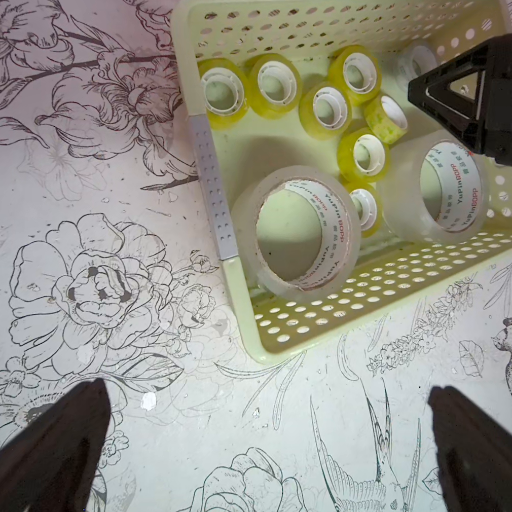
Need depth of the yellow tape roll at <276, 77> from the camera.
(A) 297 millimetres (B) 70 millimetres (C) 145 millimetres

A

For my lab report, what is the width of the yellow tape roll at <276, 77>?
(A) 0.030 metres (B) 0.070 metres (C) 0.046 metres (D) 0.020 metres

C

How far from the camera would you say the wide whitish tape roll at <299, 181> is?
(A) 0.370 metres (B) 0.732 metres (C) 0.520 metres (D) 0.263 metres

D

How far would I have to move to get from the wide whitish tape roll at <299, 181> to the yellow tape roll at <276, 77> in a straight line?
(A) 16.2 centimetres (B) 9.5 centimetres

B

